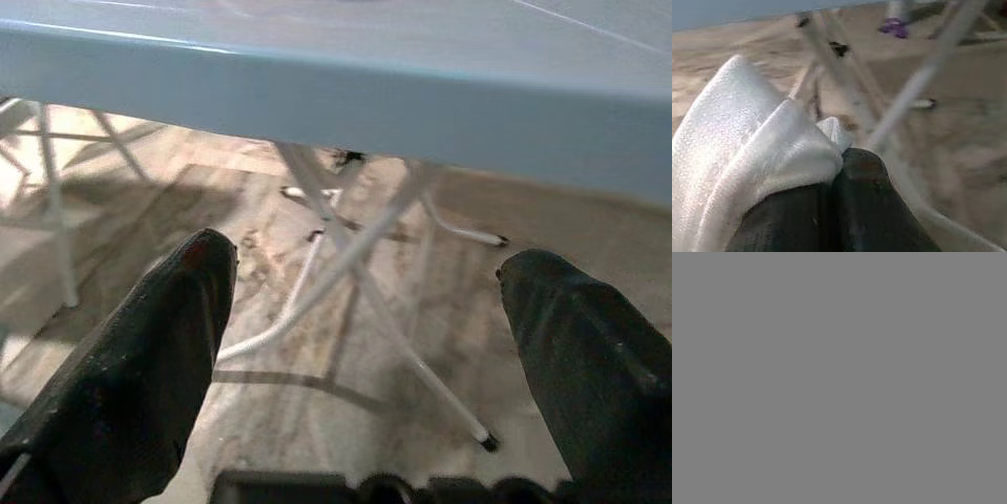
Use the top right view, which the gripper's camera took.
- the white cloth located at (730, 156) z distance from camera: 69 mm
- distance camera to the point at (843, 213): 65 mm
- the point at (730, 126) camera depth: 72 mm
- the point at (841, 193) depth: 68 mm
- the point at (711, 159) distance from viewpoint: 70 mm
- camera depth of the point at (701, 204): 70 mm
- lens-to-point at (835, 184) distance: 71 mm
